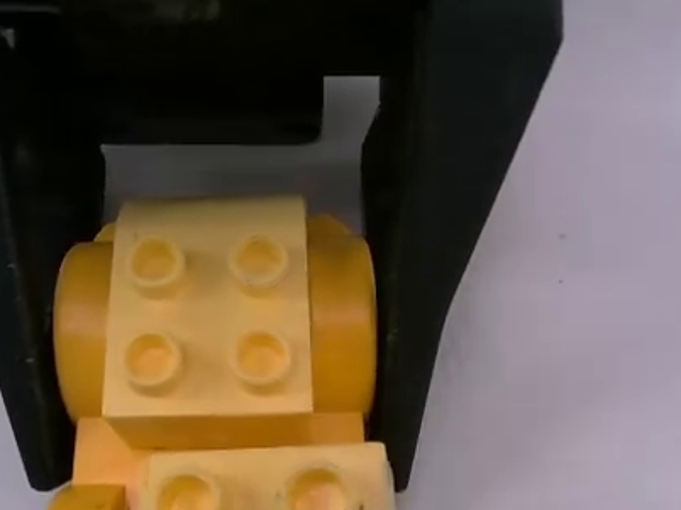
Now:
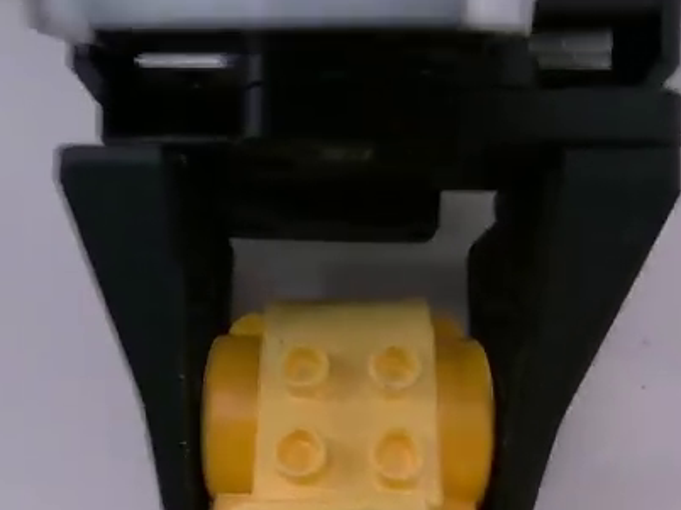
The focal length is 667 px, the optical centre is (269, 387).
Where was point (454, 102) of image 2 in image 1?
out of view
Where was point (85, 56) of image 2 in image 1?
moved
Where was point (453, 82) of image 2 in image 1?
out of view
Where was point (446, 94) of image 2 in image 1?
out of view
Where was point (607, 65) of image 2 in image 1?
out of view
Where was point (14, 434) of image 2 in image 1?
out of view
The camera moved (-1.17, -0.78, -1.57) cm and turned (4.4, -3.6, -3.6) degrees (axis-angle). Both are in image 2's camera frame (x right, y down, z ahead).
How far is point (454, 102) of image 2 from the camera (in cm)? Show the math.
Match in image 1: out of view, so can't triangulate
Estimated depth ≈ 10.0 cm
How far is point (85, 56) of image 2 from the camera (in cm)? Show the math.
Match in image 1: it moved, so can't triangulate
Estimated depth ≈ 11.1 cm
